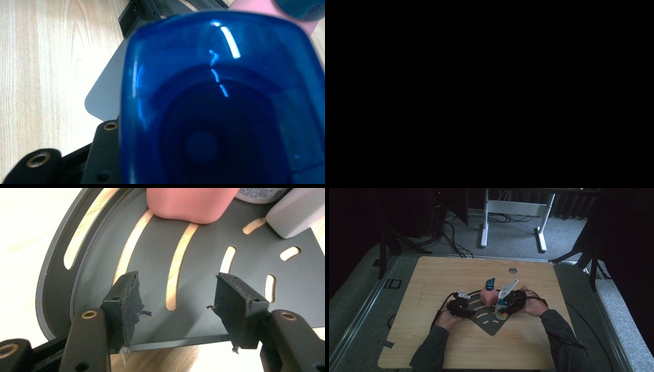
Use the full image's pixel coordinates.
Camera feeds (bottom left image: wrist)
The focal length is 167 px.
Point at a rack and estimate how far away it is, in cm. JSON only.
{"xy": [191, 245], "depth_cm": 14.3}
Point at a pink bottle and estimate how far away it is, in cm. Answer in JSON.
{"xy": [191, 203], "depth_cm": 12.6}
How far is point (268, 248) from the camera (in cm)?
15.2
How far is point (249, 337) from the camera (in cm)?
7.3
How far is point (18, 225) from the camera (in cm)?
13.2
